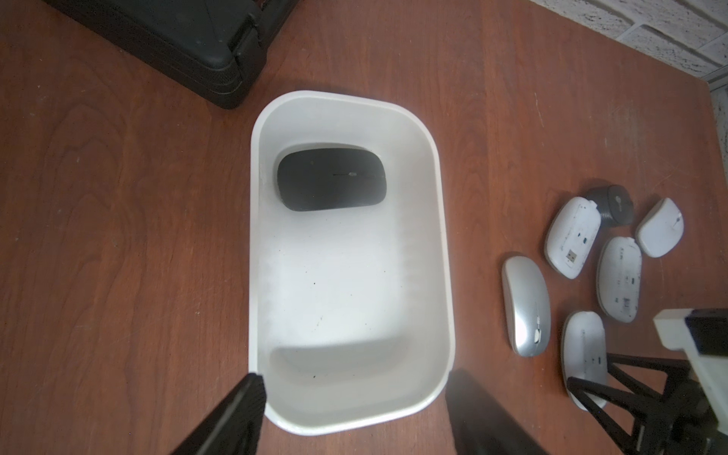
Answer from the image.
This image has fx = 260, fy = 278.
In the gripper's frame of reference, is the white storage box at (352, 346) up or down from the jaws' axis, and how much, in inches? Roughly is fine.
For the arm to point straight at the white storage box at (352, 346), its up/down shift in the end effector's frame is 5 in down.
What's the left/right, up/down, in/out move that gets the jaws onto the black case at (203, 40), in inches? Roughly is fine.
5 in left, 5 in up and 7 in forward in the gripper frame.
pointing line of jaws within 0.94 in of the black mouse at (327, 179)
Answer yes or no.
No.
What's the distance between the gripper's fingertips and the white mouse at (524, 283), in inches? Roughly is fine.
My estimate: 11 in.
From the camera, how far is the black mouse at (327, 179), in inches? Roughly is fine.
I'd estimate 10 in.
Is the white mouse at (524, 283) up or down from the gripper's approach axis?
In the tool frame, pointing straight at the white mouse at (524, 283) requires the gripper to move down.
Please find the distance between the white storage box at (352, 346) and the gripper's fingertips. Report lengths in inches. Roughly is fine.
Something like 7 in.
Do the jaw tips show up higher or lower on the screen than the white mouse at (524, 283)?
The jaw tips are lower in the camera image.
